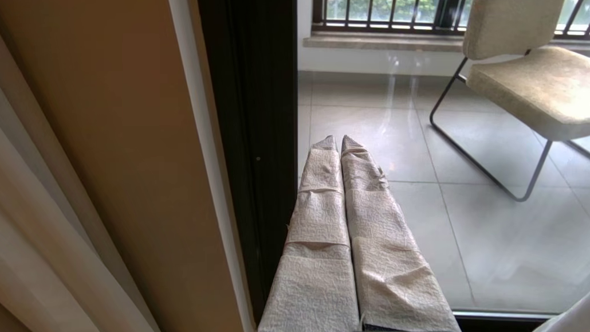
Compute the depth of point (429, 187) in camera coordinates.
161.6 cm
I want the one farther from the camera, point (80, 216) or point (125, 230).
point (125, 230)
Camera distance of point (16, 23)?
41.2 cm
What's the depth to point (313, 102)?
200.9 cm
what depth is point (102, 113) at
48.3 cm
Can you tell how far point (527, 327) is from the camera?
112.4 cm
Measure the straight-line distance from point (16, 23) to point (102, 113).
12.4 cm
